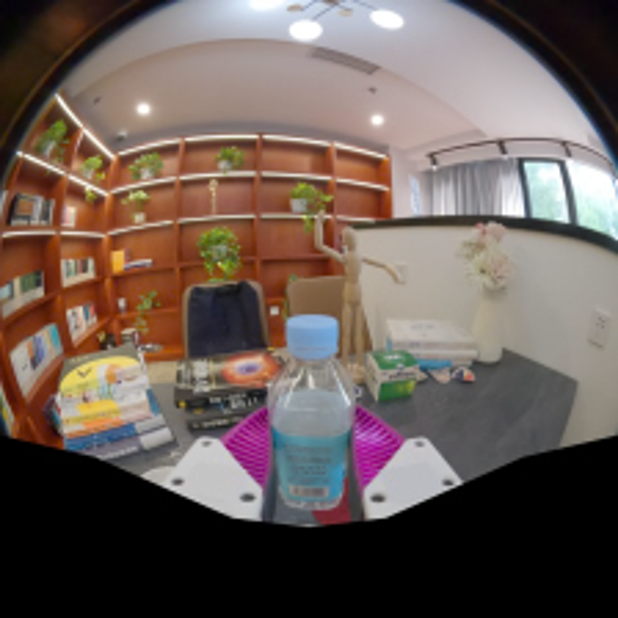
Query: Out of the spot at pixel (x=371, y=268) and the white box @ (x=429, y=343), which one is the farther away? Answer in JSON.
Result: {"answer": "spot at pixel (x=371, y=268)"}
Query: Out of the spot at pixel (x=197, y=257) and the spot at pixel (x=387, y=186), which one is the farther away? Answer in JSON.
Result: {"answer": "spot at pixel (x=387, y=186)"}
Query: what's the real distance the white box @ (x=429, y=343) to the spot at pixel (x=387, y=186)
Give it in m. Answer in JSON.
Result: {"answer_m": 2.77}
